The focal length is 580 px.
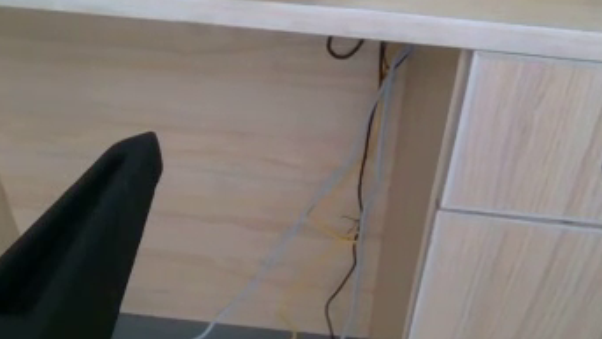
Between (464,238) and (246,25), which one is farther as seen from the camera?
(464,238)

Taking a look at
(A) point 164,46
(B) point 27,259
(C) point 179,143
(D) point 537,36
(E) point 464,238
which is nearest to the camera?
(B) point 27,259

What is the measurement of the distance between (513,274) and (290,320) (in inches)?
31.86

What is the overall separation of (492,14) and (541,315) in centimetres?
27.8

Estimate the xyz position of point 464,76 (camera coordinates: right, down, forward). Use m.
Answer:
(0.104, -0.059, 0.356)

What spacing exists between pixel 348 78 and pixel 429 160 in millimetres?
430

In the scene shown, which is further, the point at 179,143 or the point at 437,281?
the point at 179,143

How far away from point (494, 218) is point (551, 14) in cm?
15.5

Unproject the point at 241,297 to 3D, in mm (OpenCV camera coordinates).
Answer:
(-121, 266, 1181)

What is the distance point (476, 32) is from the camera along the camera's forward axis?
0.328 meters

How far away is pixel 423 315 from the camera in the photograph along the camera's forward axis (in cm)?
49.6

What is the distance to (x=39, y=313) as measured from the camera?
8.1 cm

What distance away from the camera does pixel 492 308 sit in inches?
18.86

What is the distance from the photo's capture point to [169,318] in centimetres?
124.5

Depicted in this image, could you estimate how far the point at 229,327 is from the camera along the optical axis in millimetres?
1217

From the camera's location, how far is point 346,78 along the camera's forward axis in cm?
85.9

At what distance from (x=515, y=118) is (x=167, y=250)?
2.979ft

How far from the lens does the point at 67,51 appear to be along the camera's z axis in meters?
0.918

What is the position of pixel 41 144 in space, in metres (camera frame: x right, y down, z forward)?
(-0.460, -0.043, 1.044)

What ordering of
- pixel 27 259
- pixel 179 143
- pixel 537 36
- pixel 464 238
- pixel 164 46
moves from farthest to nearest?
pixel 179 143 → pixel 164 46 → pixel 464 238 → pixel 537 36 → pixel 27 259

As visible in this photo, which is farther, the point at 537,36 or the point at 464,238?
the point at 464,238

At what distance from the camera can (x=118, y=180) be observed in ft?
0.364

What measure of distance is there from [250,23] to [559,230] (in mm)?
272
